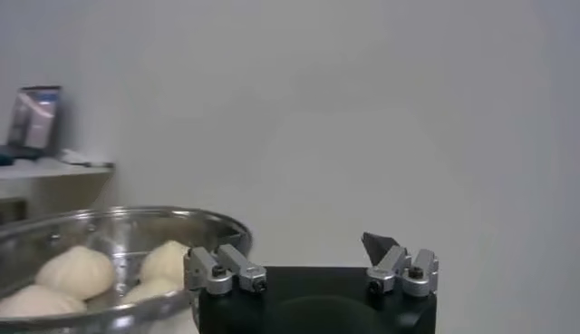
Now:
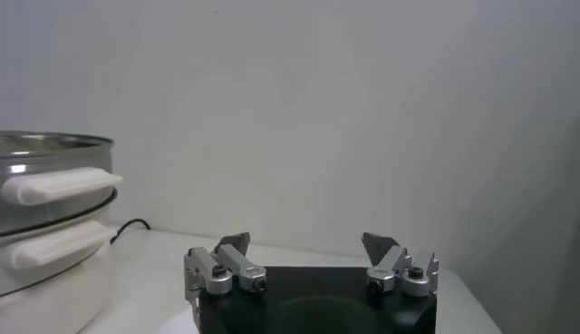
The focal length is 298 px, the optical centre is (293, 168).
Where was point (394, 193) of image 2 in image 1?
out of view
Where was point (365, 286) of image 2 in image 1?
on the gripper
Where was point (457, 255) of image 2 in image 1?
out of view
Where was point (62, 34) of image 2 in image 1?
[217, 99]
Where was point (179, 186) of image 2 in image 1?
[316, 262]
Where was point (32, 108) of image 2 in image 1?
[189, 165]
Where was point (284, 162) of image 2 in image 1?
[452, 256]
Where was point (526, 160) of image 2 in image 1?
out of view
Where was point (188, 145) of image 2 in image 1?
[329, 218]
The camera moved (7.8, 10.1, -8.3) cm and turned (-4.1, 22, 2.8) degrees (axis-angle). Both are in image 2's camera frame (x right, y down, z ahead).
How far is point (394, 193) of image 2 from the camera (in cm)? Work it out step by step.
Match in image 1: out of view, so can't triangulate
Depth by eye ≈ 56.9 cm
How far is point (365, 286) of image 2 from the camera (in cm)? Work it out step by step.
Match in image 1: it moves with the camera, so can't triangulate
Depth by eye ≈ 14.8 cm
